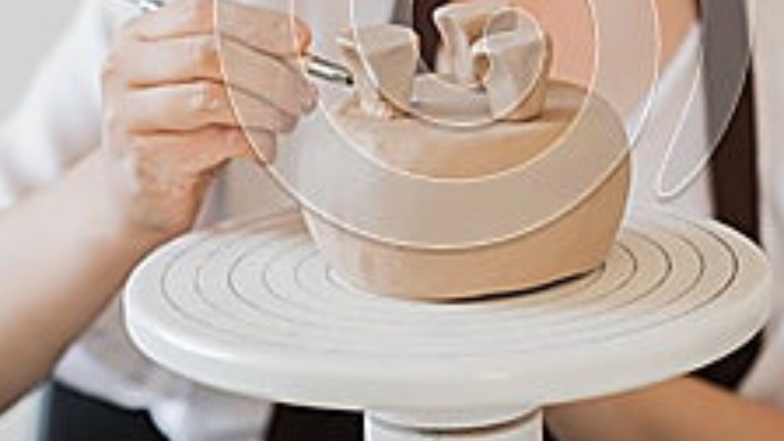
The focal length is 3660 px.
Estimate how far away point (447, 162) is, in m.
1.226
